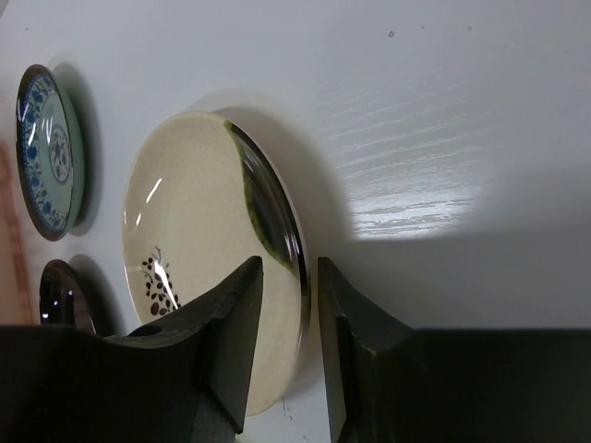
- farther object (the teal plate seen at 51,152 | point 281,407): The teal plate seen at 51,152.
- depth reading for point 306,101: 14.8 centimeters.
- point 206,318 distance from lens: 8.3 centimeters.
